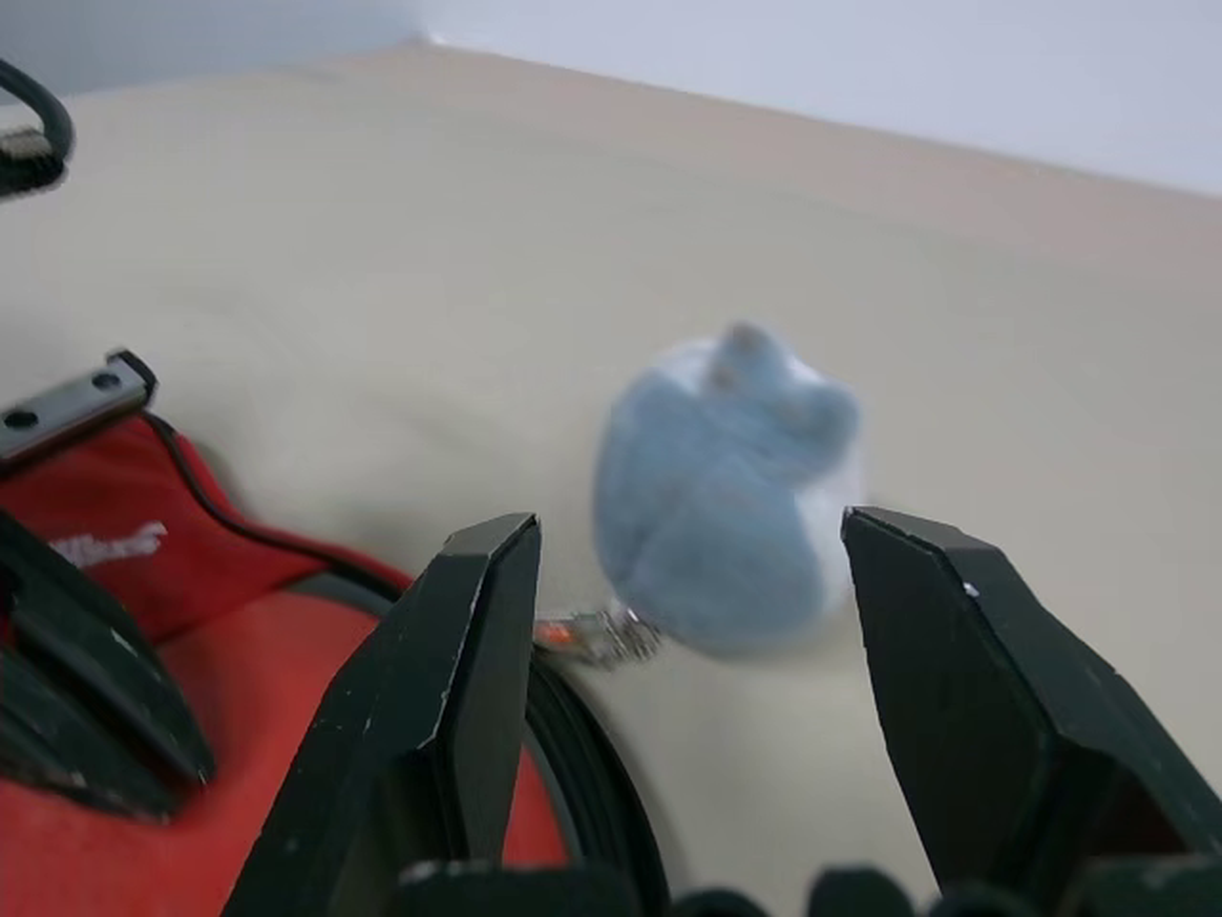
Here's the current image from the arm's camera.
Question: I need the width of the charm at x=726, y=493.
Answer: I'd say 64 mm.

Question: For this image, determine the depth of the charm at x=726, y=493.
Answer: The charm at x=726, y=493 sits about 171 mm away.

